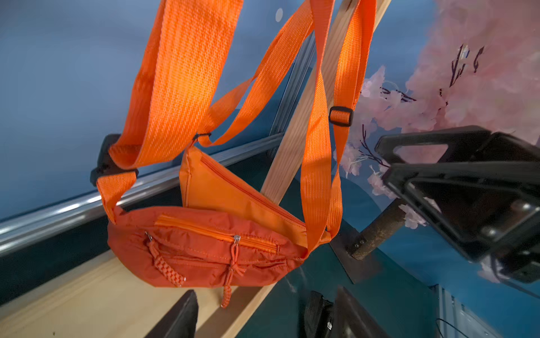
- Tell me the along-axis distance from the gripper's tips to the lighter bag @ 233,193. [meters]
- 0.253 m
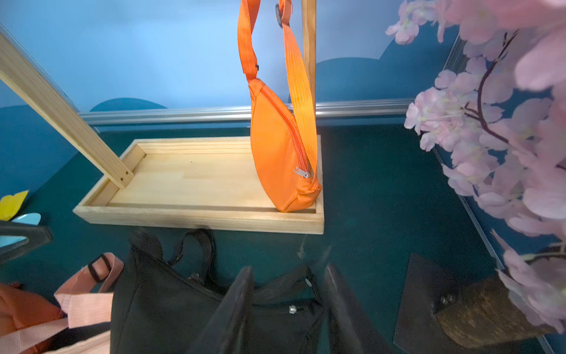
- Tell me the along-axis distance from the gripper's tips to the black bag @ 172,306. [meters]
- 0.126 m
